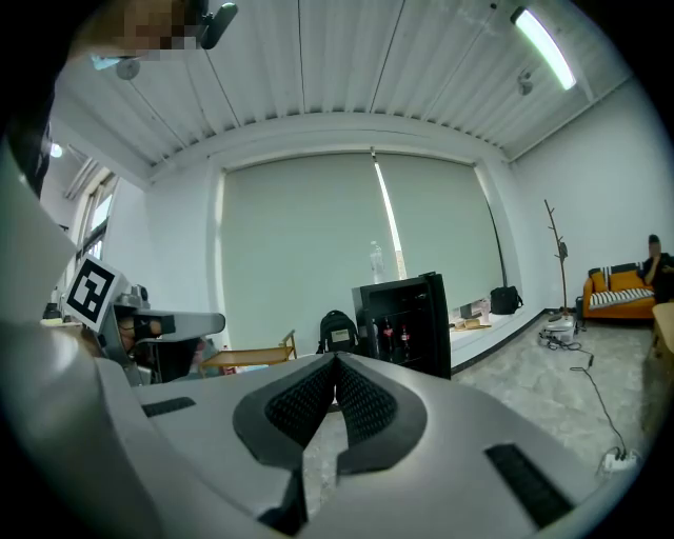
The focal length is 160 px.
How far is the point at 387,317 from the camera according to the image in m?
0.987

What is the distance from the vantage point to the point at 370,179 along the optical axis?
1.641 meters

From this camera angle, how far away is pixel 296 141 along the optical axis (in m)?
1.467

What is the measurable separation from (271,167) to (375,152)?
1271 millimetres

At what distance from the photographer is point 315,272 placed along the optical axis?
4.808 feet

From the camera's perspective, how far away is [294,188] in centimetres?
155.4

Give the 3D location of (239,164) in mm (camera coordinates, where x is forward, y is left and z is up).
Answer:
(1504, 1136, 1239)

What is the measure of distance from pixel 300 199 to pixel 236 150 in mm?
1003

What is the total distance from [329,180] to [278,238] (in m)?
0.832

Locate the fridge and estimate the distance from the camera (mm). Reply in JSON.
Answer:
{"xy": [410, 322], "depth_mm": 948}

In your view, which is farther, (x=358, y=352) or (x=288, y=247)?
(x=288, y=247)

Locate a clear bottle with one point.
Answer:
(376, 261)

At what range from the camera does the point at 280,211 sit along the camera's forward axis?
1512 millimetres

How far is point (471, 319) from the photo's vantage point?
1.426 m

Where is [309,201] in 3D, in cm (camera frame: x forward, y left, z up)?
(154.8, 27.9, 70.3)

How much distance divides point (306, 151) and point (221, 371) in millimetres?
2358

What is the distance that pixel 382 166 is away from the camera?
1.681 metres

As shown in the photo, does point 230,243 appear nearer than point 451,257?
Yes

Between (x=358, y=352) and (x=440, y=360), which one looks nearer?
(x=440, y=360)
